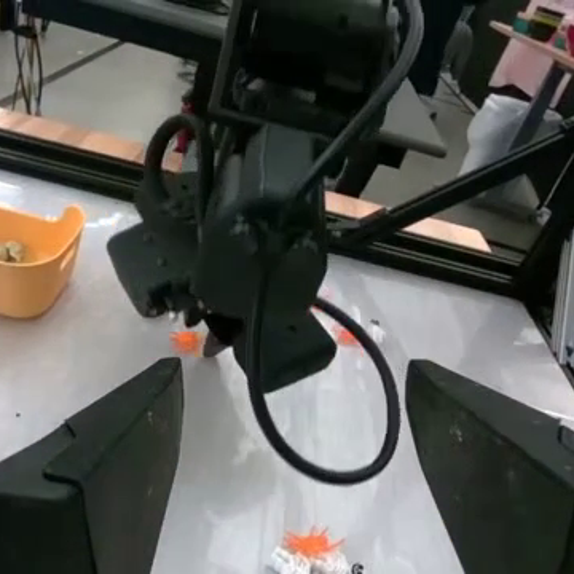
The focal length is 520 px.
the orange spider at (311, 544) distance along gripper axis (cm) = 13.6
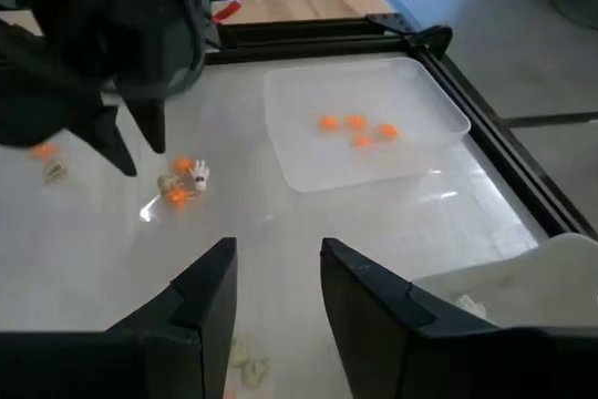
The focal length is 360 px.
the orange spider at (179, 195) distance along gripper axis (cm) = 24.2
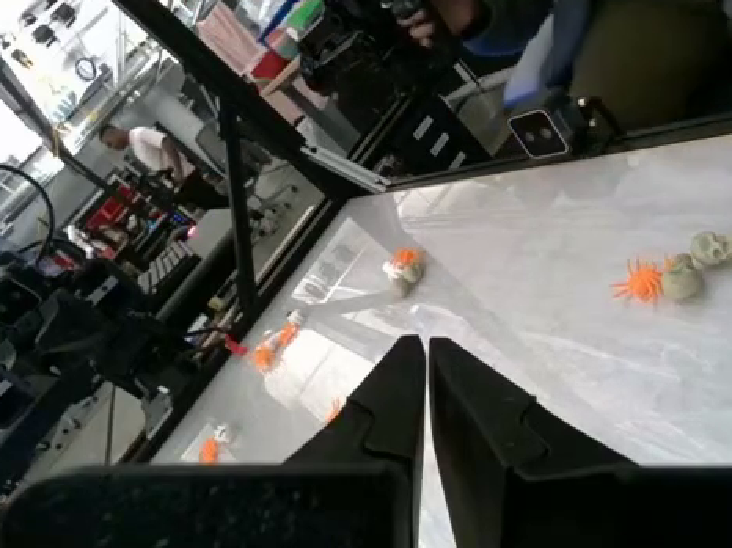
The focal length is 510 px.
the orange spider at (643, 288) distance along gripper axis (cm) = 15.6
